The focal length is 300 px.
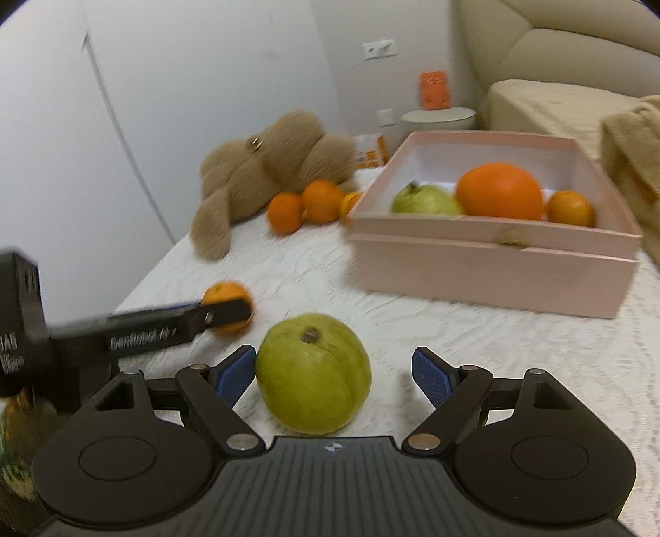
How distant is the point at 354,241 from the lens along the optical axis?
0.207 meters

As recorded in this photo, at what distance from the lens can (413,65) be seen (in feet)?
4.009

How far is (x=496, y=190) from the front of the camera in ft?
0.654

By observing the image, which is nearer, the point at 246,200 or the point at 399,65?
the point at 246,200

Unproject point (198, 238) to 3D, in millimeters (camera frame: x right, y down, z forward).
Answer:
(-161, -48, 339)

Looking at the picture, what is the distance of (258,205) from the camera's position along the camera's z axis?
1.279 feet

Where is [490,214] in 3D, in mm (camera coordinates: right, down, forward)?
(115, -47, 202)

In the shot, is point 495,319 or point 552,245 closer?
point 552,245

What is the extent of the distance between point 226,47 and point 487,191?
92.5 centimetres

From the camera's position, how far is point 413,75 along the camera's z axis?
1.261 metres

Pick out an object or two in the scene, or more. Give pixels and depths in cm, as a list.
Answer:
- green fruit (427, 200): 19.4 cm

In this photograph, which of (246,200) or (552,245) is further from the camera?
(246,200)

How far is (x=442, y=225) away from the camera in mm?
172

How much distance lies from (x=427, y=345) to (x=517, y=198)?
128 mm

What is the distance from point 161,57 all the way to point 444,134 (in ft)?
2.276

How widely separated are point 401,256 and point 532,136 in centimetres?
22.2

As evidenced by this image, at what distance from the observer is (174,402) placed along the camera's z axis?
0.076 meters

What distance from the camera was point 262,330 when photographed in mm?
233
